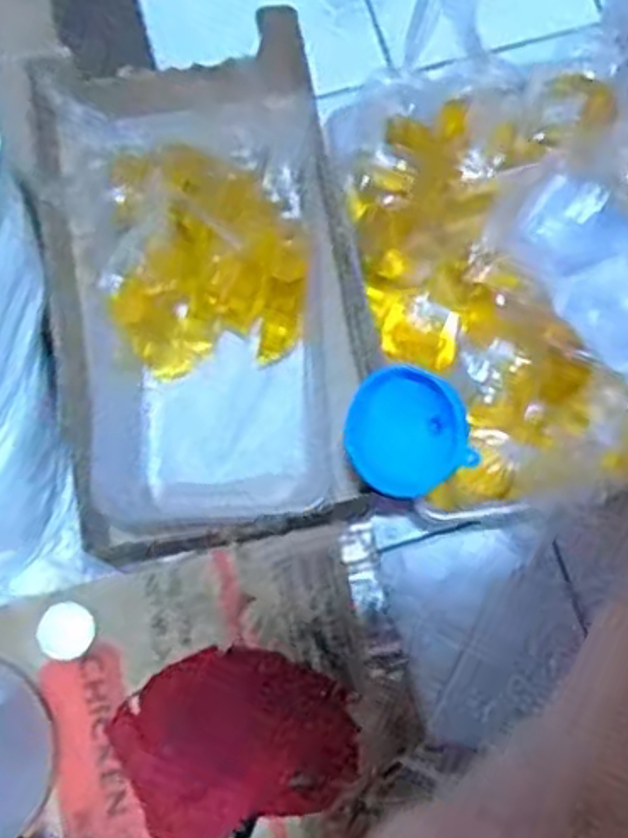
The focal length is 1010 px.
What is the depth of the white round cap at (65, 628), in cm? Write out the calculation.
Edge pixels: (35, 631), (96, 631)
Actual span ≈ 4.5 cm
Span in pixels = 96 - 35 = 61 px
Distance from the camera = focal length · actual span / span in pixels = 1010 · 4.5 / 61 = 74.5 cm
